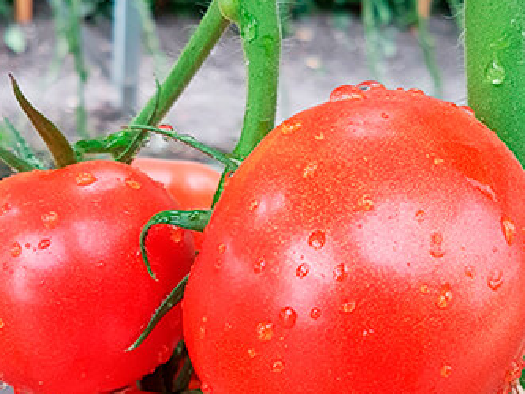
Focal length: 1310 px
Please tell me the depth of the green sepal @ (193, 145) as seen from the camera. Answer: 302 millimeters
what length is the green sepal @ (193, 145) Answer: 27 millimeters
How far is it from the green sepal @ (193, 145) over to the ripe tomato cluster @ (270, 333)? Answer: 54 millimeters
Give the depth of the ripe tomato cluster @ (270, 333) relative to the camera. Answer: 272 millimeters
